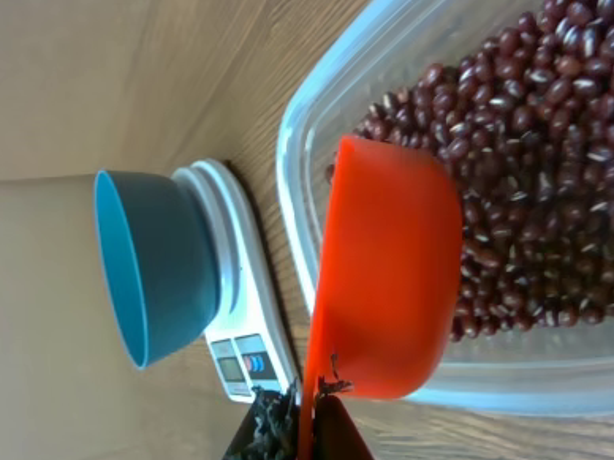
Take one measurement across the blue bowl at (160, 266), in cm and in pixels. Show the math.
True size ≈ 14.0 cm
Edges: (138, 172), (177, 348)
Apparent size = √((177 − 138)² + (348 − 172)²) = 180 px
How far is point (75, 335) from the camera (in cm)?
111.6
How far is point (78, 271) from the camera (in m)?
1.130
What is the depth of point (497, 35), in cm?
15.5
